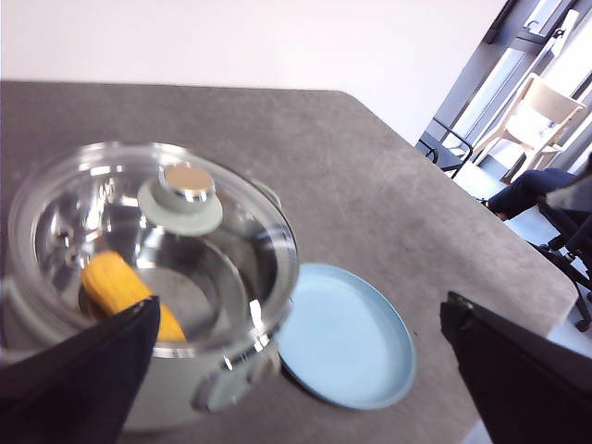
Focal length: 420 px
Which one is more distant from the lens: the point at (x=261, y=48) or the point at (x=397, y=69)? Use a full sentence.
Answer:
For the point at (x=261, y=48) versus the point at (x=397, y=69), the deeper object is the point at (x=397, y=69).
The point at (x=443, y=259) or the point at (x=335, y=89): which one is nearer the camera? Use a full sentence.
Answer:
Comparing the point at (x=443, y=259) and the point at (x=335, y=89), the smaller distance from the camera belongs to the point at (x=443, y=259).
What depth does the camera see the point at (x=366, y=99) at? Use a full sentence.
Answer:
Relative to the camera, the point at (x=366, y=99) sits at a depth of 137.3 cm.
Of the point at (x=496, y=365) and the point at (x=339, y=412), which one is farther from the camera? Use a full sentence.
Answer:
Between the point at (x=339, y=412) and the point at (x=496, y=365), the one lying at greater depth is the point at (x=339, y=412).
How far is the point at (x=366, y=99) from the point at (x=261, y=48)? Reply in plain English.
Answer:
Straight-line distance, the point at (x=366, y=99) to the point at (x=261, y=48): 51.3 cm.
